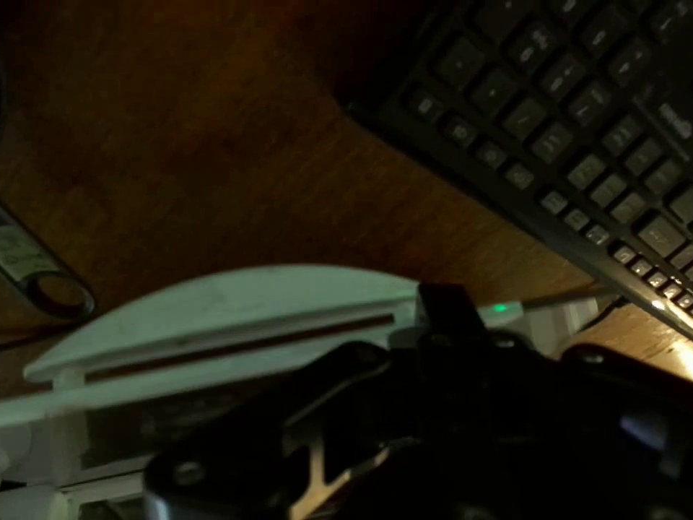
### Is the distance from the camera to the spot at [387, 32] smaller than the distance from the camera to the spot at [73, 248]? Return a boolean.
true

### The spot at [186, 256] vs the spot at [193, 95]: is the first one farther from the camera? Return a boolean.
true

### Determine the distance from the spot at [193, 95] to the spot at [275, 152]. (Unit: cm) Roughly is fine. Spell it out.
four centimetres

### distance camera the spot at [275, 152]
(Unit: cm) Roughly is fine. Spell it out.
twenty-one centimetres

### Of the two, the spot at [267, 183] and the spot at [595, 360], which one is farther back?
the spot at [267, 183]

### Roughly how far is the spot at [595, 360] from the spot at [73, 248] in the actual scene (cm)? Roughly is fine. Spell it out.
twenty-one centimetres

